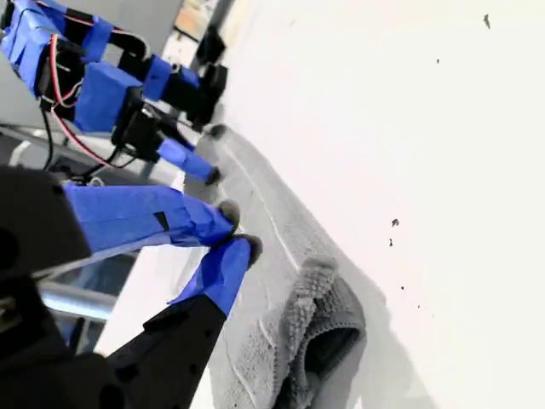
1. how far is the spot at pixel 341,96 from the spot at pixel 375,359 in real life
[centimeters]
The distance of the spot at pixel 375,359 from the spot at pixel 341,96 is about 15.2 centimeters.
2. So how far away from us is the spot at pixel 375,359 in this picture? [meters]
Relative to the camera, the spot at pixel 375,359 sits at a depth of 0.148 meters.
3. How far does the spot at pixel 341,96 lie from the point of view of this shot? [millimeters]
In this image, the depth of the spot at pixel 341,96 is roughly 234 millimeters.
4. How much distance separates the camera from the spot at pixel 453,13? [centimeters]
From the viewpoint of this photo, the spot at pixel 453,13 is 16.8 centimeters away.
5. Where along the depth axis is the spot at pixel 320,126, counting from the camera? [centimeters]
Looking through the camera, the spot at pixel 320,126 is about 24.6 centimeters away.
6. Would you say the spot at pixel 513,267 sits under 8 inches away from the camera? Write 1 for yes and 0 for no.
1
